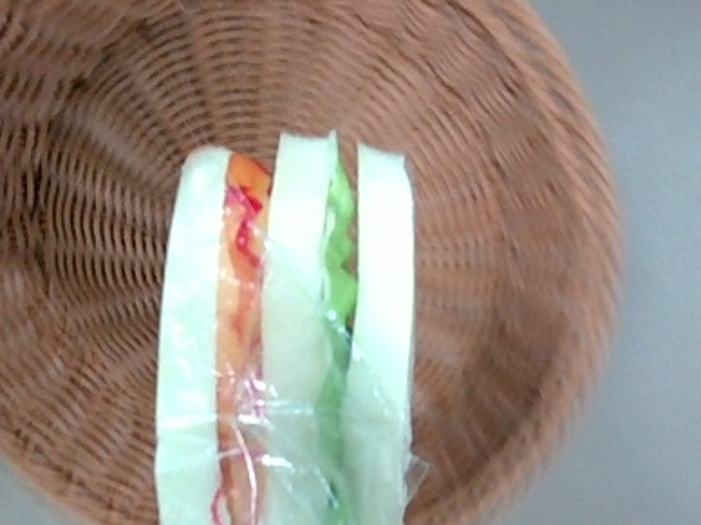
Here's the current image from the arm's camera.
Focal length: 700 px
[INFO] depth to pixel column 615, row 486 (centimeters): 34.7
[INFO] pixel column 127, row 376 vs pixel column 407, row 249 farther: pixel column 127, row 376
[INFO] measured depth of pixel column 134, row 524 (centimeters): 32.3
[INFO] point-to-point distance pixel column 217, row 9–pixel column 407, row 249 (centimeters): 21.7
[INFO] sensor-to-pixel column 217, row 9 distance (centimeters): 30.2
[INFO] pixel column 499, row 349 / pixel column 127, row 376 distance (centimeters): 18.2
